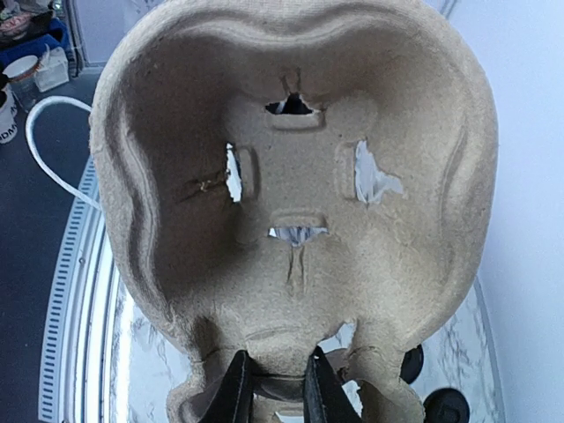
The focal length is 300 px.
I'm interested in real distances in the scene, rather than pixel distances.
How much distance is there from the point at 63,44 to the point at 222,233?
38.65 inches

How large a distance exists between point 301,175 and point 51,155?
67.4 cm

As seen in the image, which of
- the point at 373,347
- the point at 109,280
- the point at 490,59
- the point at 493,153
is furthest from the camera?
the point at 490,59

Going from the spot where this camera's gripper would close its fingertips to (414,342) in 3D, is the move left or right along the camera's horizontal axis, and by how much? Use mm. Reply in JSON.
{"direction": "right", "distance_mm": 41}

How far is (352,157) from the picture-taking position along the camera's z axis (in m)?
0.107

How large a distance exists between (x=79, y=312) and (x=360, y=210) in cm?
48.0

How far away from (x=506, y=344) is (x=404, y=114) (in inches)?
26.18

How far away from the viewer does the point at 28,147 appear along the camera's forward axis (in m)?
0.542

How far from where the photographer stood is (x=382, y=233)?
0.333ft

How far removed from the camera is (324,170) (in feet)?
0.361

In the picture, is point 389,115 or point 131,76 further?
point 389,115

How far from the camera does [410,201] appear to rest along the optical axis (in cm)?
8.6

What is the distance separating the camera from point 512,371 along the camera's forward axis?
0.430 m

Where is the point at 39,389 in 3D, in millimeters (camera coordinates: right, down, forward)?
(-367, 281, 316)

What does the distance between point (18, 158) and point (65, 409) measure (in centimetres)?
54.6

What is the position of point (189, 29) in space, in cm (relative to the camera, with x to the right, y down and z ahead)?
(-2.0, -4.3, 6.3)

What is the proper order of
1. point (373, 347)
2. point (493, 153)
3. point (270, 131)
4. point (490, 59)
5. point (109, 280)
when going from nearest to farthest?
point (493, 153) < point (373, 347) < point (270, 131) < point (109, 280) < point (490, 59)

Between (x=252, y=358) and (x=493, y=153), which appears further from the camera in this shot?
(x=252, y=358)

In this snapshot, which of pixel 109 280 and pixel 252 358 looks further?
pixel 109 280

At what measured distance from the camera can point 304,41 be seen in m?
0.065

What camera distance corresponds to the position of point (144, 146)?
7.6cm

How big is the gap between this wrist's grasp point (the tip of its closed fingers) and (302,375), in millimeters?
14

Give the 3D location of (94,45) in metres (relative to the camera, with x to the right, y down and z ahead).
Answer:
(-0.523, -0.477, 0.689)

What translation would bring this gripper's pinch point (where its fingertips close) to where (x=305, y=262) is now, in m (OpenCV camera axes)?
(0.010, -0.033, 0.012)

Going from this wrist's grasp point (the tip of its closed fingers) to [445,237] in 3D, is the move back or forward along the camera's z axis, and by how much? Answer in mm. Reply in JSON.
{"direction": "back", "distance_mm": 21}

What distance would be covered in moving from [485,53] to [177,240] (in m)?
0.806

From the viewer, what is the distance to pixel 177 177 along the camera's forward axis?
91 mm
